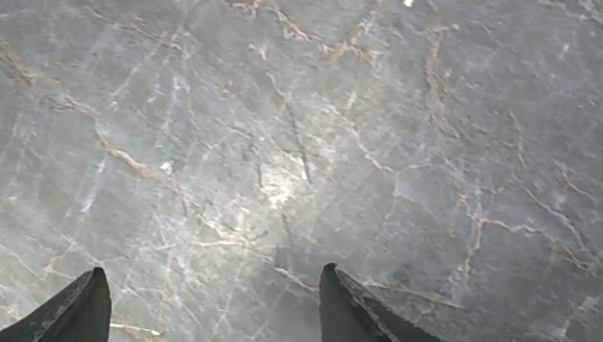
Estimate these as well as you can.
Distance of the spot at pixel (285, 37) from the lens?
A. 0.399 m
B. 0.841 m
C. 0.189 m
C. 0.189 m

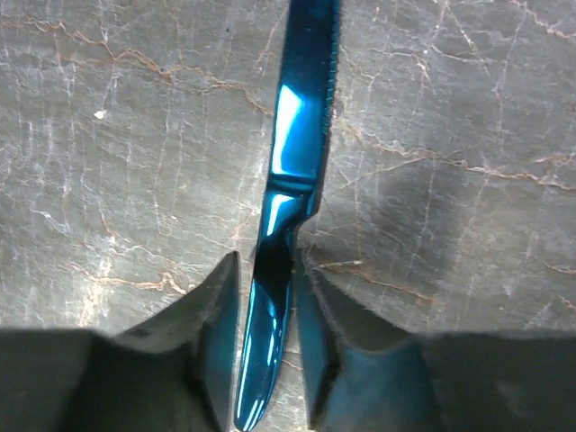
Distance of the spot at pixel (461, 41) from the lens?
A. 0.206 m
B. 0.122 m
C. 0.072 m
B. 0.122 m

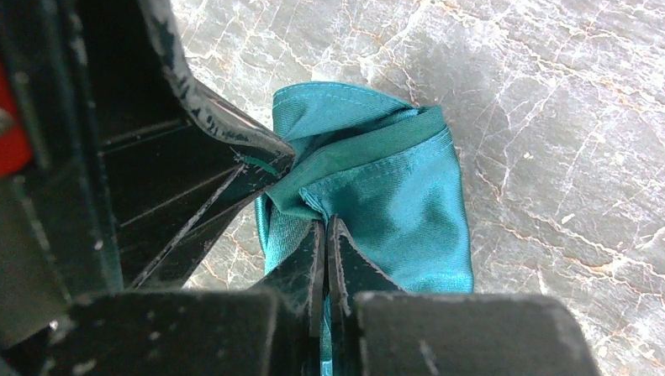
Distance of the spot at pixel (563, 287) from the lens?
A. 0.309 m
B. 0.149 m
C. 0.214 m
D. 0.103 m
B. 0.149 m

